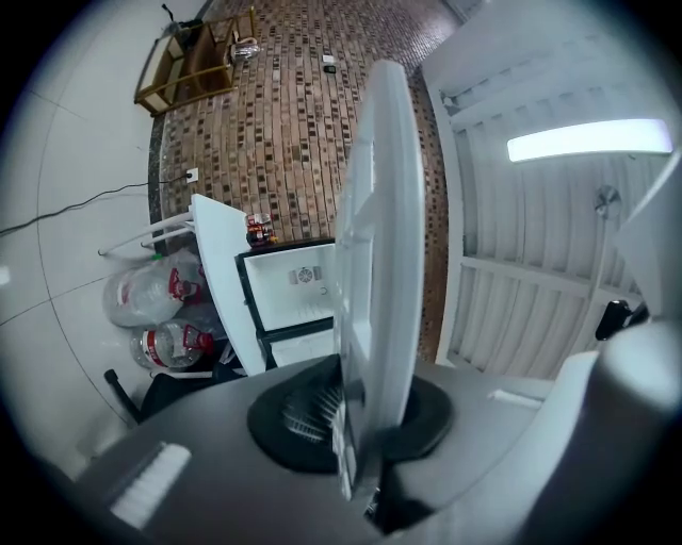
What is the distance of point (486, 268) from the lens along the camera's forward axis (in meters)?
1.326

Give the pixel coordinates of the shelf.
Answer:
[377, 266]

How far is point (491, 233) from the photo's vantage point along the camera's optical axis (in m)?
1.302

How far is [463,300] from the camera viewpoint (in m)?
1.709

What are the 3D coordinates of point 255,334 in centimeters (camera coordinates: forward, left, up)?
(70.7, 44.0, -31.3)

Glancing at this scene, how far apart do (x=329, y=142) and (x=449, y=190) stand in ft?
3.801

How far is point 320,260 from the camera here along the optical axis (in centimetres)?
91.9

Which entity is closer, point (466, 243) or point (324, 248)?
point (324, 248)

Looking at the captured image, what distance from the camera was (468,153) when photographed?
1253 millimetres

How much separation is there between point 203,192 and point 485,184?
2.389m

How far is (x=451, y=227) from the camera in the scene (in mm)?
1376

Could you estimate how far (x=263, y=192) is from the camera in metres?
0.865

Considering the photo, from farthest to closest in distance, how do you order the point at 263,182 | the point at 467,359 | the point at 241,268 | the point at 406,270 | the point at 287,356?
1. the point at 467,359
2. the point at 263,182
3. the point at 287,356
4. the point at 241,268
5. the point at 406,270

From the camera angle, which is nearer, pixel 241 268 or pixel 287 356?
pixel 241 268

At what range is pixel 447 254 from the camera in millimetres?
1431

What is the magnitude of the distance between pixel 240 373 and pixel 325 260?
0.693m

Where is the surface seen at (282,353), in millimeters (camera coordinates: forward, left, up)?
(721, 305, -410)

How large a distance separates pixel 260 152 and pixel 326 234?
0.683 metres
